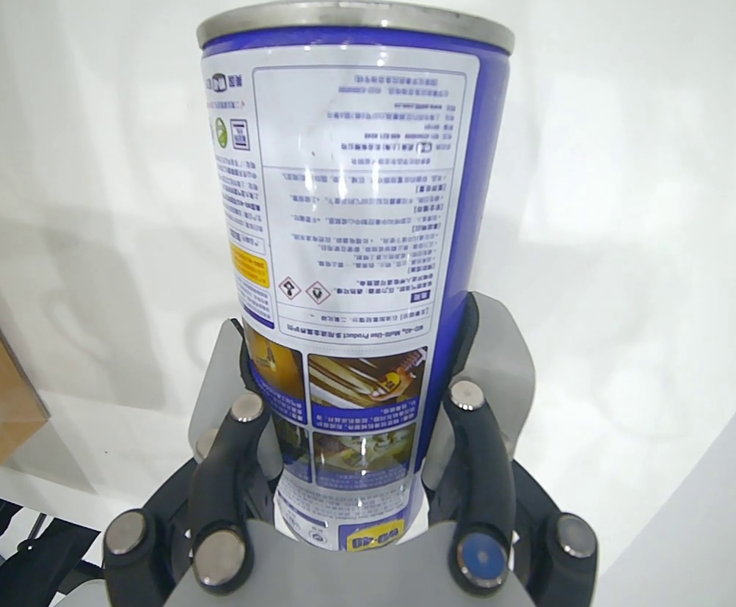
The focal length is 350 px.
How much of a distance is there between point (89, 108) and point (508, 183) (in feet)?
0.489

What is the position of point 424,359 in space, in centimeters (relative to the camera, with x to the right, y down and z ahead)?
(1.3, 1.5, 8.5)

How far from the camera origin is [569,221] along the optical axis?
10.9cm

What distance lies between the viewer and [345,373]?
81 mm

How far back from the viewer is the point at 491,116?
6.7 cm

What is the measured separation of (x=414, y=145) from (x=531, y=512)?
0.078 meters

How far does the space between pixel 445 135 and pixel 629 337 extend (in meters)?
0.108

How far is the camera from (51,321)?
0.617 feet

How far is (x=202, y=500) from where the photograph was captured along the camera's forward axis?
2.64 inches

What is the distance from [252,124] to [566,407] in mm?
150

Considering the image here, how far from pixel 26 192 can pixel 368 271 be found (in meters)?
0.174

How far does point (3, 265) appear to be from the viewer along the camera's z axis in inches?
6.86

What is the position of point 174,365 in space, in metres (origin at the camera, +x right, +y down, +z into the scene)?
(-0.100, 0.034, 0.183)

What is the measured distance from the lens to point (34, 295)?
181 mm

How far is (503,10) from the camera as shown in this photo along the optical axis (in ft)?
0.287

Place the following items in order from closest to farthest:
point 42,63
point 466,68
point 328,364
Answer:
point 466,68 → point 328,364 → point 42,63

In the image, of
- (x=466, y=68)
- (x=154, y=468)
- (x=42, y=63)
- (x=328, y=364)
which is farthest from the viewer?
(x=154, y=468)

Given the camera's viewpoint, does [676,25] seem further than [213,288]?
No

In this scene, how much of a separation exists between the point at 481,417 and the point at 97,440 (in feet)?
0.877

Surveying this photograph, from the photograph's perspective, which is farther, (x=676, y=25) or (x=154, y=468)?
(x=154, y=468)

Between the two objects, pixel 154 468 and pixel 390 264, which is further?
pixel 154 468

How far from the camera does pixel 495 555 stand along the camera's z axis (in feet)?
0.191

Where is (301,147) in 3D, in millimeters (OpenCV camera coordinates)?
(-11, -25, 60)
